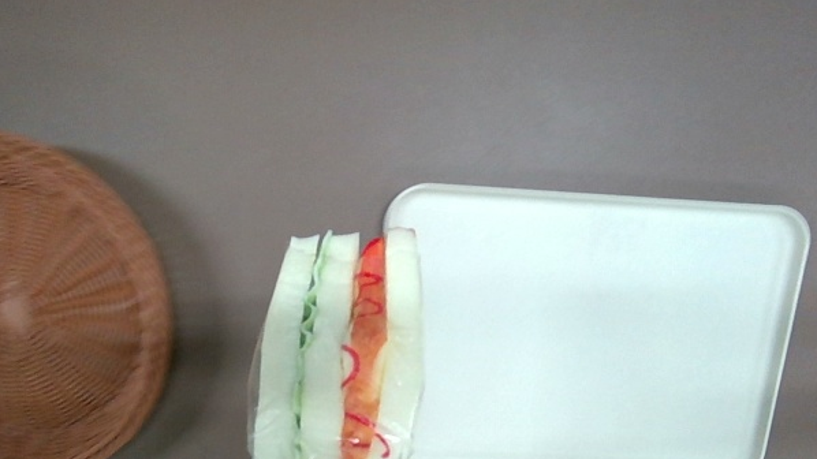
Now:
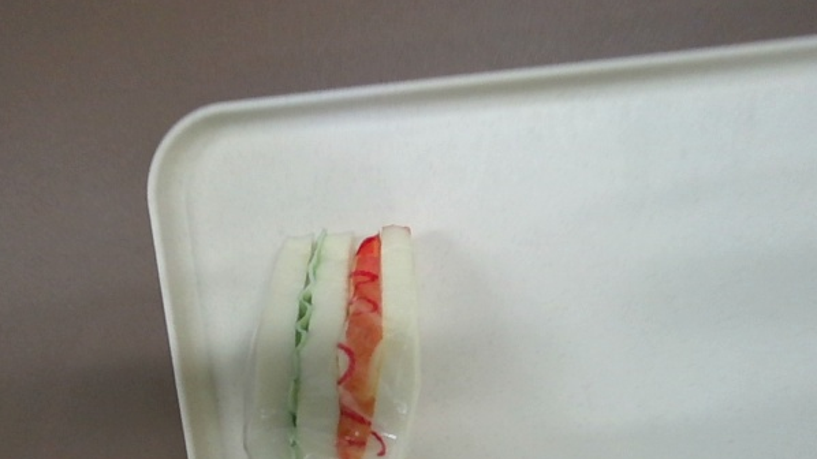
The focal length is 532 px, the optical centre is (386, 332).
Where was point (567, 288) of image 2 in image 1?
[561, 288]
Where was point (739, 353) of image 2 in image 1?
[629, 327]
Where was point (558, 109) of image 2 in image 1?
[570, 209]
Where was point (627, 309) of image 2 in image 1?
[585, 301]
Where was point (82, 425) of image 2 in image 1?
hidden
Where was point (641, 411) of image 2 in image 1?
[584, 347]
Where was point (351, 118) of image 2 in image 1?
[480, 197]
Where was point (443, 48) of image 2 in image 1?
[526, 174]
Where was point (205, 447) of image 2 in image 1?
hidden
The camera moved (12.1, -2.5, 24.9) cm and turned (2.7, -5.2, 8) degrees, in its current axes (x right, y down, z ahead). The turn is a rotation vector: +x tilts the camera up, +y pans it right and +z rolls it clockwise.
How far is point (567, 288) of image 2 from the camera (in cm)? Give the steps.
In image 1: (561, 288)
Lens distortion: small
Corrected for the turn = (561, 288) rotated by (-2.7, 5.2, -8) degrees = (609, 284)
Disparity in x = 609 - 567 = 42 px
Pixels from centre = 609 - 386 = 223 px
Depth = (focal length * move right - pixels from centre * move ahead) / disparity = (532 * 12.1 - 223 * 24.9) / 42 = (6437.2 - 5552.7) / 42 = 884.5 / 42 = 21.1 cm
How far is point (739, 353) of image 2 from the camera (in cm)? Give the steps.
In image 1: (629, 327)
Lens distortion: small
Corrected for the turn = (629, 327) rotated by (-2.7, 5.2, -8) degrees = (688, 314)
Disparity in x = 688 - 739 = -51 px
Pixels from centre = 688 - 386 = 302 px
Depth = (focal length * move right - pixels from centre * move ahead) / disparity = (532 * 12.1 - 302 * 24.9) / (-51) = (6437.2 - 7519.8) / (-51) = -1082.6 / (-51) = 21.2 cm
